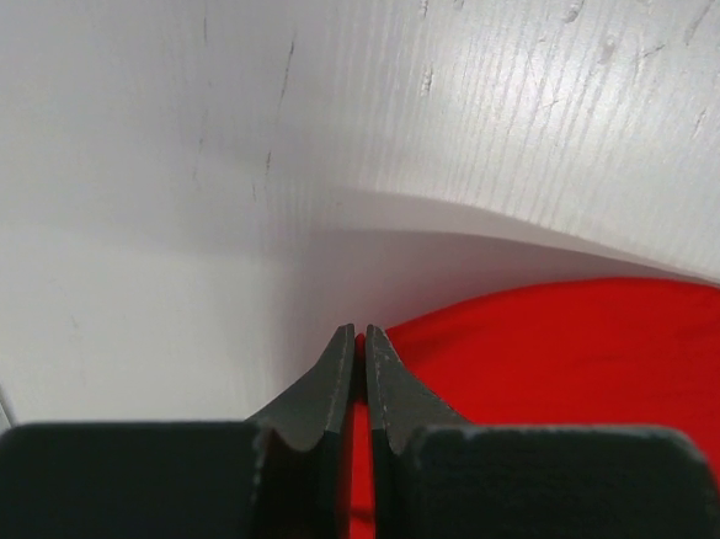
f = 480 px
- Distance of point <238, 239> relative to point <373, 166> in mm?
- The distance is about 62 mm.
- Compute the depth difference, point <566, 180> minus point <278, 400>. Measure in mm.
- Point <566, 180> sits 85 mm further back.
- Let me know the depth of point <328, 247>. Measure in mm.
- The camera is 194 mm from point <328, 247>.
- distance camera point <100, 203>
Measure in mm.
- I'd say 189 mm.
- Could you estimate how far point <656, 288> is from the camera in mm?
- It's about 190 mm away.
